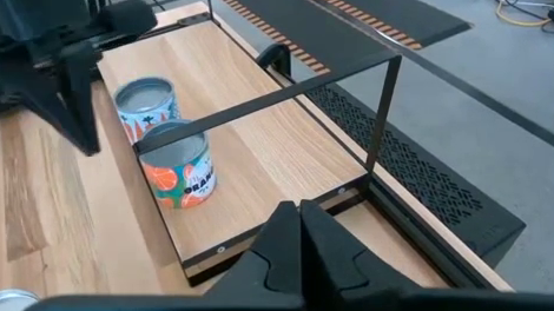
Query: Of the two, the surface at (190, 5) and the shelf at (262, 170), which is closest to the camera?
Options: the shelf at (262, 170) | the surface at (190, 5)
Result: the shelf at (262, 170)
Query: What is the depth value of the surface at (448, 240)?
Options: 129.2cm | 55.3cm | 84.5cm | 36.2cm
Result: 36.2cm
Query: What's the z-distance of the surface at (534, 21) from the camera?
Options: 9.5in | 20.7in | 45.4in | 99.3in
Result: 99.3in
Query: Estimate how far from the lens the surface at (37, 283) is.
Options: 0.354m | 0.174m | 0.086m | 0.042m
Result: 0.354m
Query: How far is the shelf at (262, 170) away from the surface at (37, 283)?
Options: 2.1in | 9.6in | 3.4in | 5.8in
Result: 9.6in
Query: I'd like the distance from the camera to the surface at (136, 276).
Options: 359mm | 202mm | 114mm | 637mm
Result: 359mm
